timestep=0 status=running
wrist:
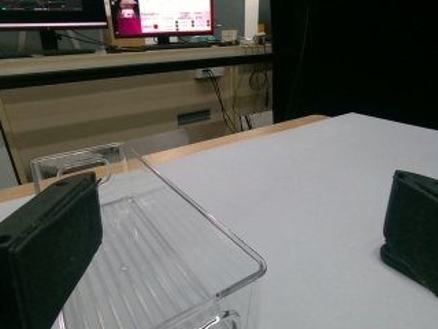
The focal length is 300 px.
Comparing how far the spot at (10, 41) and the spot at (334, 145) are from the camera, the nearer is the spot at (334, 145).
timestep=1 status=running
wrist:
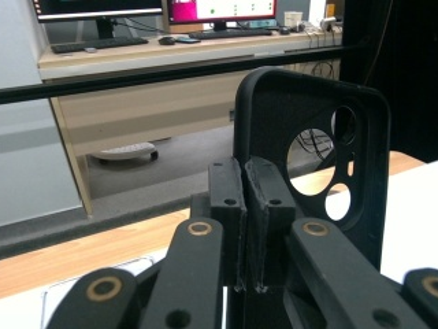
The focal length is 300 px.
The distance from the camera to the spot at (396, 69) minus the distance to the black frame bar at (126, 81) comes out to 0.37 m.
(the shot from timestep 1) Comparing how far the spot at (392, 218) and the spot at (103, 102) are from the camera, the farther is the spot at (103, 102).
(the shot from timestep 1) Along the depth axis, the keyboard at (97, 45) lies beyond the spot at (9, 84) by 0.29 m.
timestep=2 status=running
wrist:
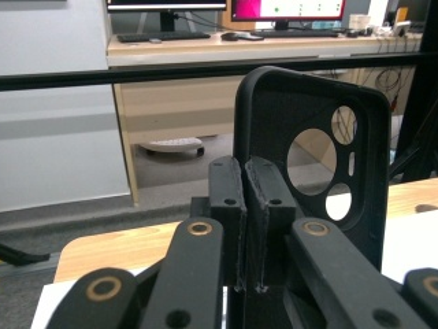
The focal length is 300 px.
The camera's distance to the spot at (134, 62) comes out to 1.18 m.
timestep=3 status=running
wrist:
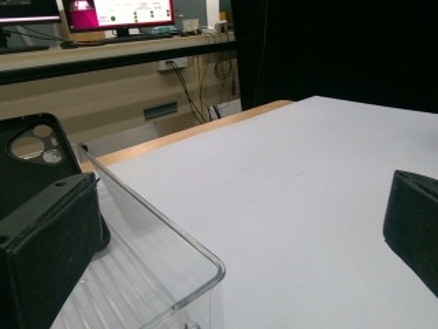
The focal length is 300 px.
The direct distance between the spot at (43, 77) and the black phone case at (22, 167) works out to 0.85 m.
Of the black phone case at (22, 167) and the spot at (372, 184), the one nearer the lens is the black phone case at (22, 167).
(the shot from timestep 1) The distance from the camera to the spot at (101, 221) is 1.45 m.
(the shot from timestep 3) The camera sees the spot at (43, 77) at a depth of 0.97 m.
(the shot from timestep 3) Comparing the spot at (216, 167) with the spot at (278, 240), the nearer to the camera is the spot at (278, 240).
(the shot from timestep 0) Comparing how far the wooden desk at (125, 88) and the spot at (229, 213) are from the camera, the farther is the wooden desk at (125, 88).
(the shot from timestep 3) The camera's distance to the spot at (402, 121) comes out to 0.53 m.
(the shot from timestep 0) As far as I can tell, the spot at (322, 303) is 0.22 m from the camera.
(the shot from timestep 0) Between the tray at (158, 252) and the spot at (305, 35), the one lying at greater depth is the spot at (305, 35).
